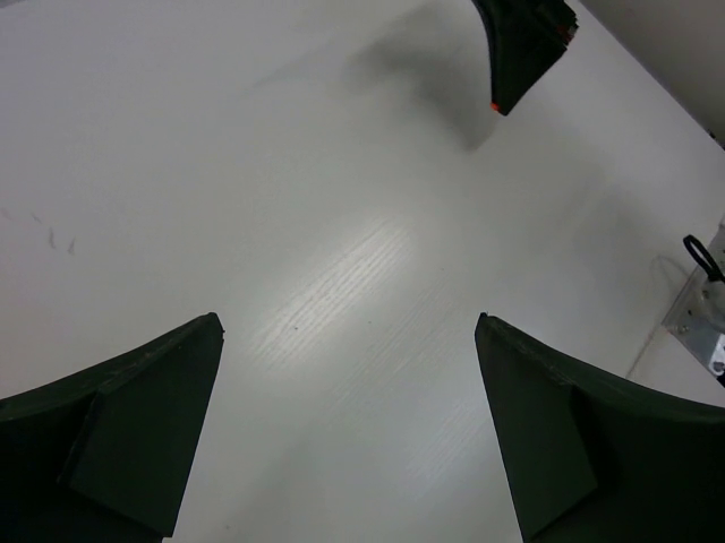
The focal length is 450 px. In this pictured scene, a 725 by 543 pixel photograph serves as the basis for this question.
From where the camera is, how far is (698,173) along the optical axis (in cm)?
62.1

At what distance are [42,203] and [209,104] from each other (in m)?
0.175

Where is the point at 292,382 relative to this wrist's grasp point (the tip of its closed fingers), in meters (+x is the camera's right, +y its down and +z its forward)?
(-0.058, 0.078, 0.236)

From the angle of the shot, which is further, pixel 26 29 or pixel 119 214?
pixel 26 29

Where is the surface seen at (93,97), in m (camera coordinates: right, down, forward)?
(-0.257, -0.164, 0.412)

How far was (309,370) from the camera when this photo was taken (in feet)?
1.289

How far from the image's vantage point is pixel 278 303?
40.2cm

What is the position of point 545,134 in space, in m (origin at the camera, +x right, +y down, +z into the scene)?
(0.227, -0.175, 0.560)

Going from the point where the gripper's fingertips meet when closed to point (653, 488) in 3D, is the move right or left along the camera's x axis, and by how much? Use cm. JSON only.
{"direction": "right", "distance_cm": 4.7}

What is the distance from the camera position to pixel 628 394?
0.264 feet

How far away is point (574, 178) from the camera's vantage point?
55.2 centimetres

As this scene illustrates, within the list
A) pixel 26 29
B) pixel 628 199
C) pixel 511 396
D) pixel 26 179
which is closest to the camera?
pixel 511 396

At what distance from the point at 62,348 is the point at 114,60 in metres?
0.281

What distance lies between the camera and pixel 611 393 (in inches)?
3.18

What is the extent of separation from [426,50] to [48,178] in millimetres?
433

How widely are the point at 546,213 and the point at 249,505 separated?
17.03 inches

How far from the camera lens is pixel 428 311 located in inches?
17.38

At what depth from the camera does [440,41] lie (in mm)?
557

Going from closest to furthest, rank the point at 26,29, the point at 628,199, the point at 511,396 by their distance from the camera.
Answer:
the point at 511,396
the point at 26,29
the point at 628,199

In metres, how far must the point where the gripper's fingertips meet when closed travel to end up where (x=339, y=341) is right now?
0.263

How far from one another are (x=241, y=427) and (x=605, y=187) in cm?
51.0

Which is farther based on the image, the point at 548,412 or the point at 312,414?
the point at 312,414

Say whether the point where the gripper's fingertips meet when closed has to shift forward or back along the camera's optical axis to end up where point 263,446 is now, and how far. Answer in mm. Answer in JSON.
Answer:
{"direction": "forward", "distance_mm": 215}

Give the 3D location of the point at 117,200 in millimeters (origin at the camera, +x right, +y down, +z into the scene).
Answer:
(-221, -63, 391)

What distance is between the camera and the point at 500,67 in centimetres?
43.9

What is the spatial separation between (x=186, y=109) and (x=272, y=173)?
4.16 inches

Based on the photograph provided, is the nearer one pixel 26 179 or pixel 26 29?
pixel 26 179
